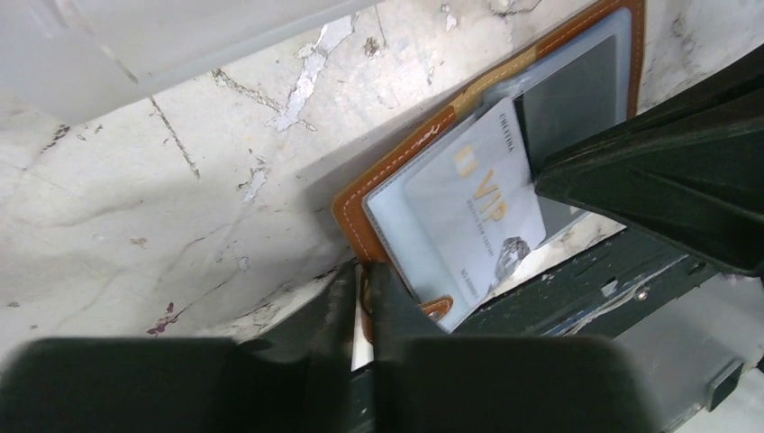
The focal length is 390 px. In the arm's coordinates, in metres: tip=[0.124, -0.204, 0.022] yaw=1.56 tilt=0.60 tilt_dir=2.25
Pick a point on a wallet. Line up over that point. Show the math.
Wallet: pixel (468, 101)
Where the gripper would land: (352, 253)
Offset right in the image ≈ 0.047 m
Offset up in the image ≈ 0.057 m
Image right, in the arm's axes = (cos(yaw), sin(yaw)) = (cos(1.56), sin(1.56)) = (0.011, 1.000)
Image up, in the arm's axes = (-sin(yaw), cos(yaw)) = (-1.000, 0.011)
Move = offset right × image right + offset up × image up = 0.047 × (0.011, 1.000) + 0.057 × (-1.000, 0.011) = (-0.056, 0.048) m
Target = tip + move = (0.124, -0.204) + (-0.056, 0.048) = (0.068, -0.156) m
Length of the move = √((-0.056)² + 0.048²) = 0.074 m
Lined up before moving (within 0.02 m)? 0.074 ≥ 0.02, so no
